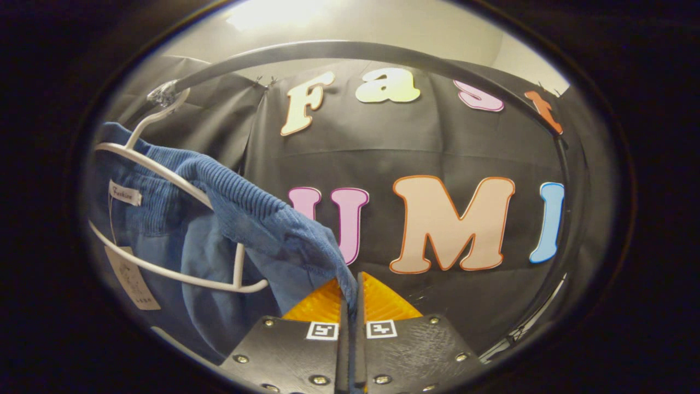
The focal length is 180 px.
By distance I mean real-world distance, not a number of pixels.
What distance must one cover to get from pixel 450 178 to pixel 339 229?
0.35m

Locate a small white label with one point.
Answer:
(125, 193)

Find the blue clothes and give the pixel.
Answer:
(262,219)

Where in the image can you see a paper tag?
(131, 279)

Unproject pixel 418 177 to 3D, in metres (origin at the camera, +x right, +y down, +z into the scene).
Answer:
(0.164, -0.068, 0.405)

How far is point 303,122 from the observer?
2.010 ft

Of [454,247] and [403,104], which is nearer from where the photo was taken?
[454,247]

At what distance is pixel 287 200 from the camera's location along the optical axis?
0.59m

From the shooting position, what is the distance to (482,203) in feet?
1.17

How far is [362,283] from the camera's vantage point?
115 millimetres

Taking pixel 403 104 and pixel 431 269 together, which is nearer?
pixel 431 269

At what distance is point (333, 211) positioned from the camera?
20.29 inches

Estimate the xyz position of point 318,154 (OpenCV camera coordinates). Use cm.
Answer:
(-11.4, -18.0, 56.4)

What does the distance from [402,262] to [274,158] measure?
63.5 centimetres

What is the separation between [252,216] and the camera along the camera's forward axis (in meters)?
0.11

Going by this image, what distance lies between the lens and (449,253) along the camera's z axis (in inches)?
15.23

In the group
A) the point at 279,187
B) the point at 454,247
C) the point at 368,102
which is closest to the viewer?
the point at 454,247

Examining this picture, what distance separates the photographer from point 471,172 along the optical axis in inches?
15.09

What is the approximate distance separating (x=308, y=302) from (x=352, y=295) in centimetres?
2.8

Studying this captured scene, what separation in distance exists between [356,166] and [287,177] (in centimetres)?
26.9

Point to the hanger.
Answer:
(182,281)
